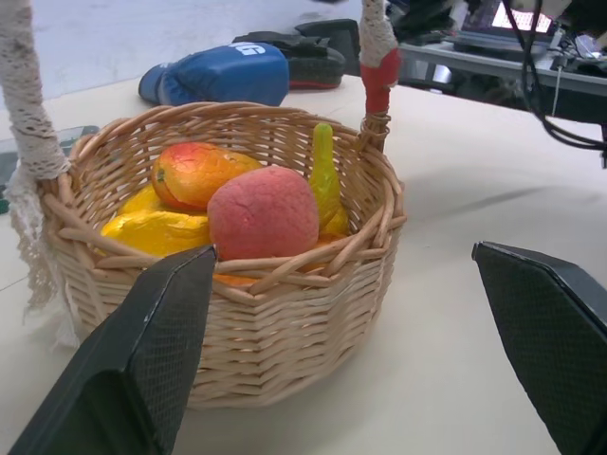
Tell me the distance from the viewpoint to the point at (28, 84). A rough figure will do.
15 centimeters
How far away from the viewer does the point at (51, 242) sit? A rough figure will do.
17 centimeters
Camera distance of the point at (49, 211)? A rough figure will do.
17 centimeters
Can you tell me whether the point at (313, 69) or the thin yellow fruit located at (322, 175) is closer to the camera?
The thin yellow fruit located at (322, 175)
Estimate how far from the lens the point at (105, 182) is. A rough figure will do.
24 centimeters
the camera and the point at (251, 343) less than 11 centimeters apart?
No
